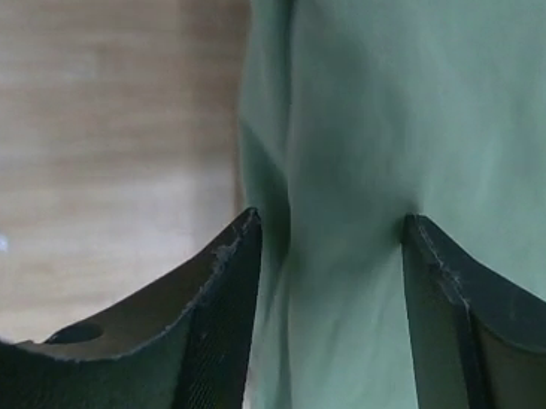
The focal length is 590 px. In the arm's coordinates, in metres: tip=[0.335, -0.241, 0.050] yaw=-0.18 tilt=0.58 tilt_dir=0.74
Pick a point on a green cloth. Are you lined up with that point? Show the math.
Green cloth: at (537, 9)
Where the gripper would land: (297, 175)
Gap right in the picture ≈ 0.074 m
Gap up in the picture ≈ 0.047 m
Picture right, in the arm's axes = (cos(yaw), sin(yaw)) = (cos(-0.18), sin(-0.18)) = (0.984, -0.179)
Picture up, in the arm's axes = (-sin(yaw), cos(yaw)) = (0.179, 0.984)
Move = gap right × picture right + gap up × picture up = 0.074 × (0.984, -0.179) + 0.047 × (0.179, 0.984) = (0.081, 0.033) m
Goal = tip + move = (0.335, -0.241) + (0.081, 0.033) = (0.416, -0.208) m
Distance to move = √(0.081² + 0.033²) = 0.087 m
Lined up (within 0.02 m)? 0.087 ≥ 0.02, so no
